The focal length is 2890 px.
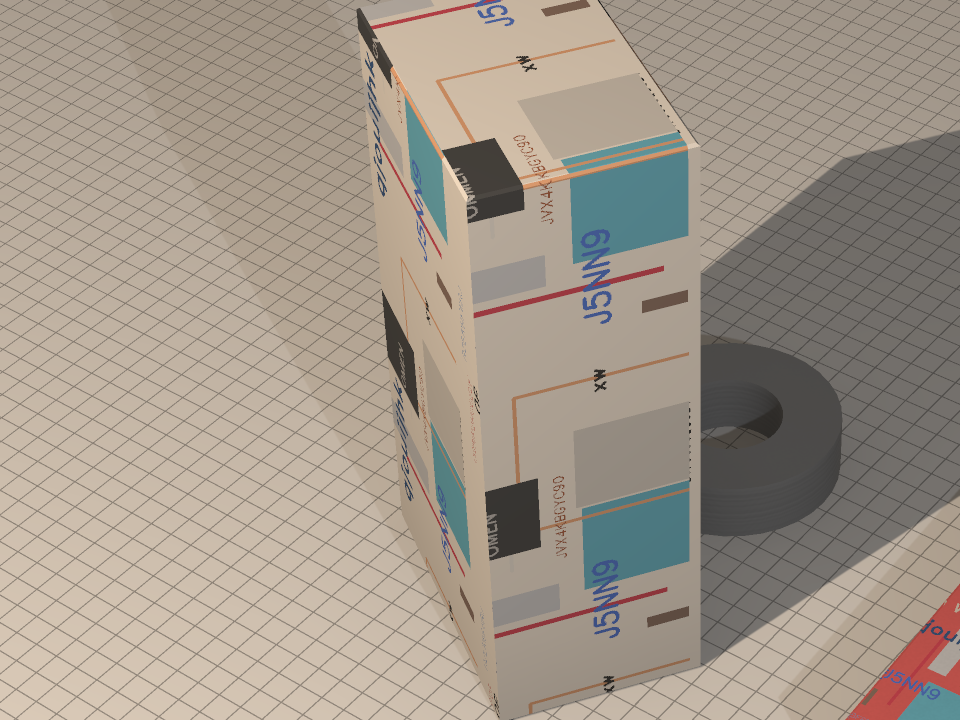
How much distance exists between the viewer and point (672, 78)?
1.045m

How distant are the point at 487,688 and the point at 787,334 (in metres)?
0.184

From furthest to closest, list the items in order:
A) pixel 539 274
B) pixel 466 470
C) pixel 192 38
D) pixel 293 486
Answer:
pixel 192 38, pixel 293 486, pixel 466 470, pixel 539 274

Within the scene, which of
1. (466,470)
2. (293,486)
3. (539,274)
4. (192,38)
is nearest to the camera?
(539,274)

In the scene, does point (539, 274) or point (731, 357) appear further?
point (731, 357)

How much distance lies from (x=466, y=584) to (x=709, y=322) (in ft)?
0.565

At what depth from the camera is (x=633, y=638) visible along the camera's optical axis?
0.801 meters

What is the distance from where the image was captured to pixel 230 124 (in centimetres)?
103.6

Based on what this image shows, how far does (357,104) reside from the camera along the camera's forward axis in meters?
1.042

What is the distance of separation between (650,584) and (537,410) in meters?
0.078

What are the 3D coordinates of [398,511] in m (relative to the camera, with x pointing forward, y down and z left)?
(0.874, 0.046, 0.025)

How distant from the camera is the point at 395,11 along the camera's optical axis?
2.473ft

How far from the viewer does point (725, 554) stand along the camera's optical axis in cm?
85.3

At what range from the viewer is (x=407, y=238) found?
0.765m

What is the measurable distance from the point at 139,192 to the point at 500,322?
320 millimetres

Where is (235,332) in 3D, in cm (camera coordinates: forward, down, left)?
(94.5, -0.9, 8.0)

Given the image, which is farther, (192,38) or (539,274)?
(192,38)

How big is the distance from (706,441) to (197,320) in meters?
0.177

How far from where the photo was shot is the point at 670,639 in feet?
2.646

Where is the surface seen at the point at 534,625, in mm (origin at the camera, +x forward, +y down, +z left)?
(785, 72, -15)

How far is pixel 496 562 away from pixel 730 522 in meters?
0.113

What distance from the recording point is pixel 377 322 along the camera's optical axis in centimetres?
94.5
